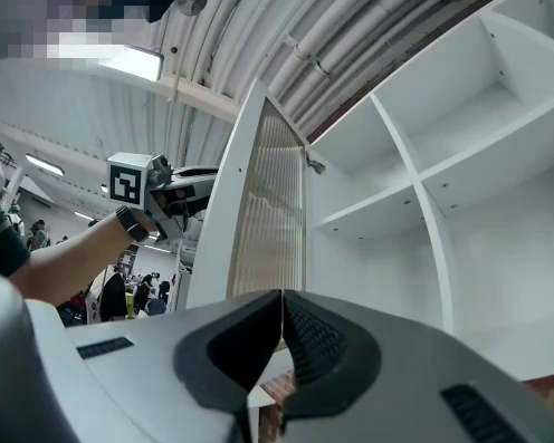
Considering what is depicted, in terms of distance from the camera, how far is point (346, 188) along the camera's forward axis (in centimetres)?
60.4

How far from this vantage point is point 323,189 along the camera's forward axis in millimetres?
513

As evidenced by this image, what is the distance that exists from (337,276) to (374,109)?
49.3 cm

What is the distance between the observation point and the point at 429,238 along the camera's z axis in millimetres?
354

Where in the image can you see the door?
[264, 208]

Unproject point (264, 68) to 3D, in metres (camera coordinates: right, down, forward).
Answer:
(-0.113, -1.172, 1.006)

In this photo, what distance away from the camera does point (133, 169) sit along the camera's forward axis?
0.607 ft

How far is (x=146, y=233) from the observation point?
27.2 cm

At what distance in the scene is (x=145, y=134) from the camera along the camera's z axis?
1.636 metres

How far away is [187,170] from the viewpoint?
27.6 centimetres

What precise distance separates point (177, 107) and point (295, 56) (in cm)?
132.4

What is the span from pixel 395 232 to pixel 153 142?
257.3cm

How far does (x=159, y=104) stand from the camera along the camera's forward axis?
50.74 inches

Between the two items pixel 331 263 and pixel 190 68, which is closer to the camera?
pixel 331 263

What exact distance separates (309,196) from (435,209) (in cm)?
29.4

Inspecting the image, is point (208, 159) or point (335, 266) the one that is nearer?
point (335, 266)

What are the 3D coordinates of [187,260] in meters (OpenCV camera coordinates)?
(-1.704, 0.755, 2.988)

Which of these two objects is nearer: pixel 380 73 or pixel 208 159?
pixel 380 73
